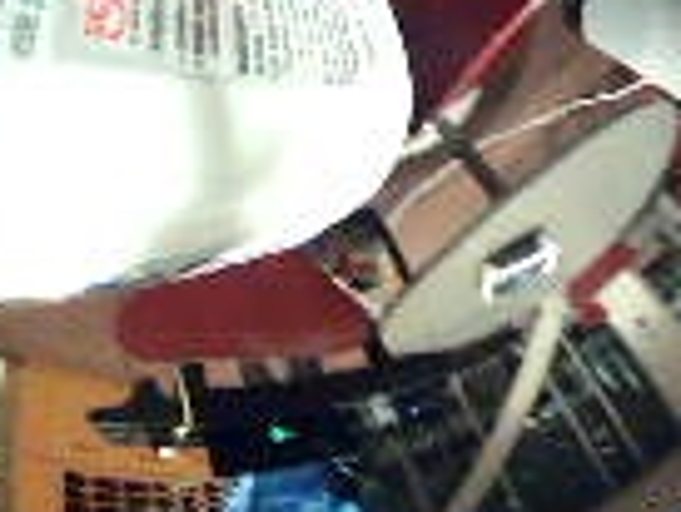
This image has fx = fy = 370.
What distance is the spot at (226, 280) from the camera at (mm)? 810 mm
The spot at (390, 196) or the spot at (618, 42): which one is farther away from the camera? The spot at (390, 196)
distance from the spot at (589, 196) to the spot at (390, 196) (mm)? 1461 mm
Let me check the distance from the spot at (226, 280) to the spot at (598, 62). Measure in mm. 2589 mm
If I'm looking through this camera, how far away is the spot at (136, 300) (mm)? 725 mm
